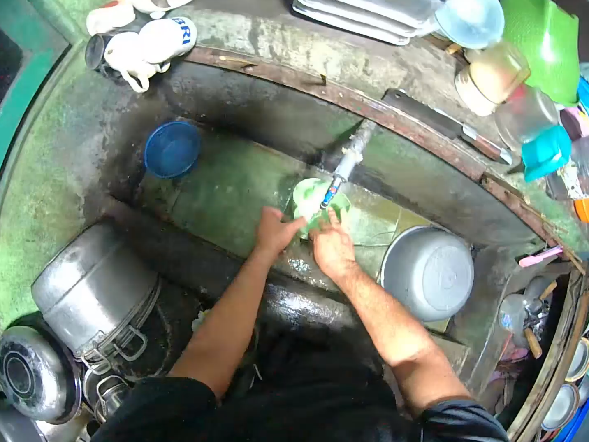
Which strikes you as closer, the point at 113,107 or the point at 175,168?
the point at 113,107

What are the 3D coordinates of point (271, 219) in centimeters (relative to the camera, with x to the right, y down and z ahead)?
(-5.0, -0.4, 56.6)

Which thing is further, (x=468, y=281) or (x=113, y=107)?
(x=468, y=281)

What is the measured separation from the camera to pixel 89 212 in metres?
0.586

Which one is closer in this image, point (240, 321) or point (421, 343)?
point (421, 343)

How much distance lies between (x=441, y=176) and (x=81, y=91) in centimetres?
93.7

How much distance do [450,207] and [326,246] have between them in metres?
0.496

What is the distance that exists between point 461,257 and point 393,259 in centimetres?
24.6

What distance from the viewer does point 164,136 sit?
30.84 inches

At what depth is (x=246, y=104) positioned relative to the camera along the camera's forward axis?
0.662 m

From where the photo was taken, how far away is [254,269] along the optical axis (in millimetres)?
449

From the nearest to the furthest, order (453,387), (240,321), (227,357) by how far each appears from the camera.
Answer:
1. (453,387)
2. (227,357)
3. (240,321)

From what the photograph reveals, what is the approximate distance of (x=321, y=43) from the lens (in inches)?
14.03

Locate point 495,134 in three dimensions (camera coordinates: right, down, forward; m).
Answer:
(0.379, -0.165, 0.347)

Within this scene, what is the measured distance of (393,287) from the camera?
800 millimetres

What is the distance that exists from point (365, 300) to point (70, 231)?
0.791 m

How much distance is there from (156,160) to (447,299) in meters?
1.107

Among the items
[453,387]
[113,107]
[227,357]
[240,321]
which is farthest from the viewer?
[113,107]

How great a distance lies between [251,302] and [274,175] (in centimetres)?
55.6

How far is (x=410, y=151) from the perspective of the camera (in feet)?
1.813

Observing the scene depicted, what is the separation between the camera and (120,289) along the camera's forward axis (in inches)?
16.90

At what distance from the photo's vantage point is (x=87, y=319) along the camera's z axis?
1.160ft

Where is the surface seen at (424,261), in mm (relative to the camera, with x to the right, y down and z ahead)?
(415, 125, 727)
